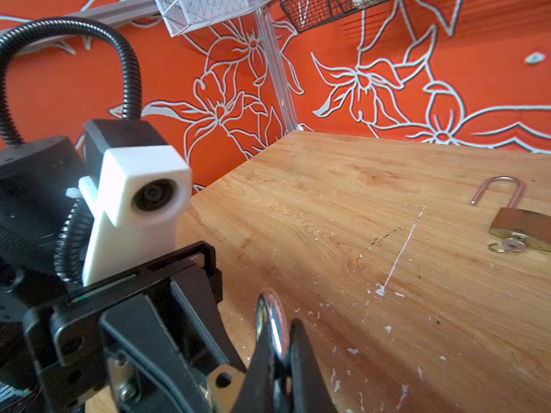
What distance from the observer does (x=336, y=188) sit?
0.48 meters

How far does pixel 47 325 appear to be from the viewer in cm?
11.8

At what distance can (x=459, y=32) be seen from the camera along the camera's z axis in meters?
0.39

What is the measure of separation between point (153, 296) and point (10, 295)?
0.13 meters

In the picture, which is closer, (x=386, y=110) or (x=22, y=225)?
(x=22, y=225)

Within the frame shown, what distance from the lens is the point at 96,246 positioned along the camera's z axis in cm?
12.3

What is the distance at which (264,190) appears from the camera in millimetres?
578

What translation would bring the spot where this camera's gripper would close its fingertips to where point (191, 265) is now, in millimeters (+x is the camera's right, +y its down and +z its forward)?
(-56, -12, 57)

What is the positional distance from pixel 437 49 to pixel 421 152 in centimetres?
18.3

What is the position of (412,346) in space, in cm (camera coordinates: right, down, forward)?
(13.9, 13.3, 23.5)

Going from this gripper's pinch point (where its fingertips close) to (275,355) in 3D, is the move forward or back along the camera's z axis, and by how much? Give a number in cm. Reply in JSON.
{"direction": "back", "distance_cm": 1.9}

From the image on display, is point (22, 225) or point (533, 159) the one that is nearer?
point (22, 225)

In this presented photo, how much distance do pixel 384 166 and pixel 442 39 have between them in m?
0.23

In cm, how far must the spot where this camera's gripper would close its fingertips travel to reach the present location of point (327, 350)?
20.0

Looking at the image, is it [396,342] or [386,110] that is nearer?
[396,342]

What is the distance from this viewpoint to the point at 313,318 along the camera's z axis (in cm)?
29.1

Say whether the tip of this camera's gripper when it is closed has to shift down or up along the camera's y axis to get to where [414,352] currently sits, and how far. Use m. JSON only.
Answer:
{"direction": "down", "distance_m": 0.088}

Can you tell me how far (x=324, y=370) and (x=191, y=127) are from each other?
65.3cm

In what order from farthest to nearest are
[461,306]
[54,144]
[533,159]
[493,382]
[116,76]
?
1. [116,76]
2. [533,159]
3. [461,306]
4. [493,382]
5. [54,144]

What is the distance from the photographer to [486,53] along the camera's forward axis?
0.38m

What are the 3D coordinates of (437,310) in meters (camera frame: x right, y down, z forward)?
(0.177, 0.106, 0.250)

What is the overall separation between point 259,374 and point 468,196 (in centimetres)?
42.4

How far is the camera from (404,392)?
211mm

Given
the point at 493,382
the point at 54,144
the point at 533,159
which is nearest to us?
the point at 54,144

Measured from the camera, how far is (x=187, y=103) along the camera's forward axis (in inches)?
26.05

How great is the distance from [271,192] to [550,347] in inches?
18.23

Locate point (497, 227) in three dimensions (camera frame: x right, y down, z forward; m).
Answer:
(0.280, 0.024, 0.285)
